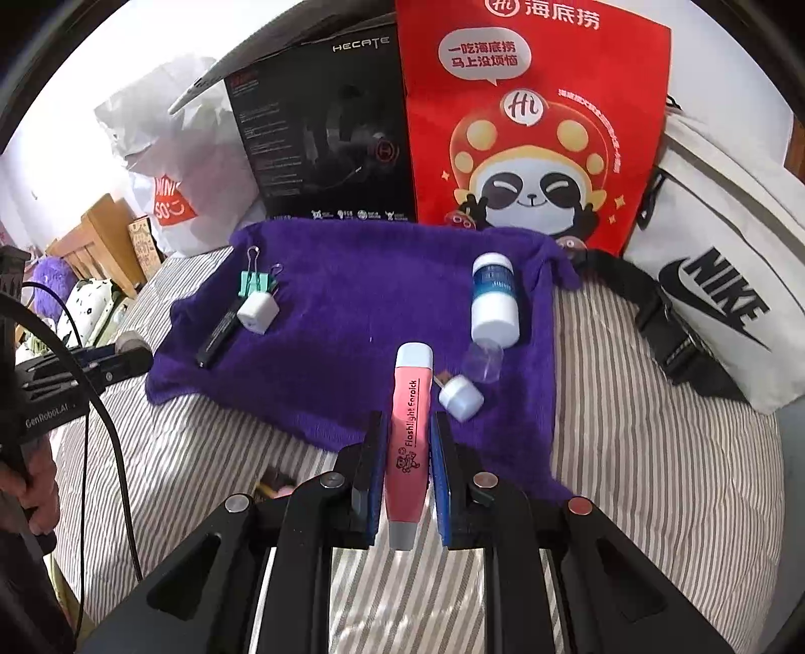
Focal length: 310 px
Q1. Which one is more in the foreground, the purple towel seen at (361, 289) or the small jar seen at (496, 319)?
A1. The small jar.

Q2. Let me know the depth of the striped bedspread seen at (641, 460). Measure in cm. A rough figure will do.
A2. 17 cm.

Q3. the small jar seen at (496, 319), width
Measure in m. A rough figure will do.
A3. 0.03 m.

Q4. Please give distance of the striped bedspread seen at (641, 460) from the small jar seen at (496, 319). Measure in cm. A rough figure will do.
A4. 16 cm.

